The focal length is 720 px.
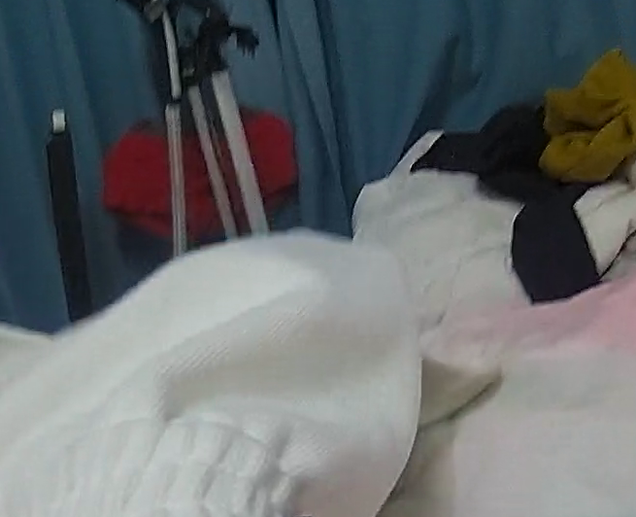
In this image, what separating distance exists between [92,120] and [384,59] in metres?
0.67

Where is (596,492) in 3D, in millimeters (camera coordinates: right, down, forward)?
(139, 110, 324)

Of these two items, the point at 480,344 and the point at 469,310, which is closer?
the point at 480,344

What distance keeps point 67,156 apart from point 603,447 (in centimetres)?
105.5

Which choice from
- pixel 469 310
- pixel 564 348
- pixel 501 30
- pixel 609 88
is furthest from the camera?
pixel 501 30

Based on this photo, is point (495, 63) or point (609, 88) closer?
point (609, 88)

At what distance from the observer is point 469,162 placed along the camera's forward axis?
1308mm

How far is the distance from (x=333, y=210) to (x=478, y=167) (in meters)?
0.40

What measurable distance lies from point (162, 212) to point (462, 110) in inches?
26.37

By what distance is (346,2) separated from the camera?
4.872 ft

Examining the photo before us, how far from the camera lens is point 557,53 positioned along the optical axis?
1451mm

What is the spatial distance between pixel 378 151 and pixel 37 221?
2.727ft

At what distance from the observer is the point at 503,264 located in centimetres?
102.8

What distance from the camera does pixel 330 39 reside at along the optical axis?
1516mm

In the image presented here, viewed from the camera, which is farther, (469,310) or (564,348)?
(469,310)

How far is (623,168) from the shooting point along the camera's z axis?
1071 mm

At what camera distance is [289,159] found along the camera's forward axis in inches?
61.01

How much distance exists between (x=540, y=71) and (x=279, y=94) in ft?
1.84

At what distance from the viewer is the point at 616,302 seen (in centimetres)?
52.2

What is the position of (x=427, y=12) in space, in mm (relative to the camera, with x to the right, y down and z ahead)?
(235, -525, 1465)

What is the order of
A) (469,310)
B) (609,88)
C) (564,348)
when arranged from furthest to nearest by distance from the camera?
(609,88) > (469,310) > (564,348)

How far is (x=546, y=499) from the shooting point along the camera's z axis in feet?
1.08

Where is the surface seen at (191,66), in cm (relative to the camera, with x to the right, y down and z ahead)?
(-23.0, -36.5, 131.9)
